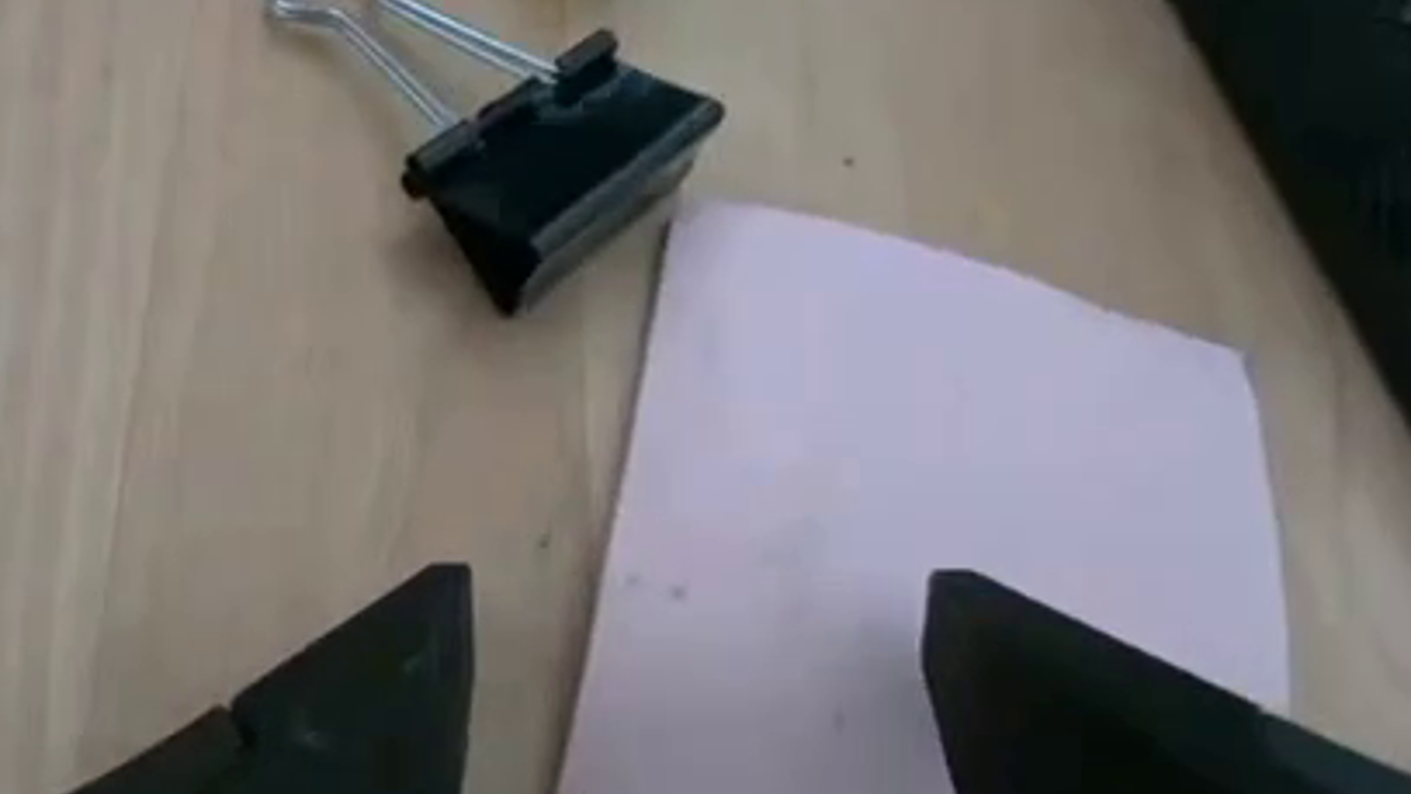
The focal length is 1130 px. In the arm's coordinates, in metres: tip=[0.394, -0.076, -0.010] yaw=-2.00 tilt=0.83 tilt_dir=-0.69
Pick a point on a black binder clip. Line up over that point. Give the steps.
Black binder clip: at (549, 140)
Going straight down, the gripper lands at: (696, 613)
Gap right in the picture ~ -0.018 m
Gap up in the picture ~ 0.046 m
Picture right, in the arm's axes = (cos(yaw), sin(yaw)) = (cos(-2.00), sin(-2.00)) = (-0.416, -0.909)
Picture up, in the arm's axes = (-sin(yaw), cos(yaw)) = (0.909, -0.416)
Move = gap right * picture right + gap up * picture up = -0.018 * (-0.416, -0.909) + 0.046 * (0.909, -0.416) = (0.049, -0.003) m
Goal = tip + move = (0.394, -0.076) + (0.049, -0.003) = (0.443, -0.079) m
Distance to move = sqrt(0.049**2 + (-0.003)**2) = 0.049 m
Lined up before the move (within 0.02 m)? 0.049 >= 0.02, so no
